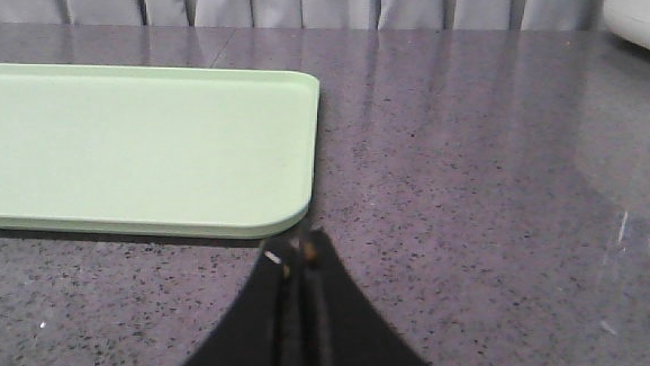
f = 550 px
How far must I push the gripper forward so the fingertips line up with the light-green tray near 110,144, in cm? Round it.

27 centimetres

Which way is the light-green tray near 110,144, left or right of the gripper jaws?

left

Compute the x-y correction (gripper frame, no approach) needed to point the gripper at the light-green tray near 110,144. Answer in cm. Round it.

left by 13 centimetres and down by 8 centimetres

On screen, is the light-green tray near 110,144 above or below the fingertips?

above

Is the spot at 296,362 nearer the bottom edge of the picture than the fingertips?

yes

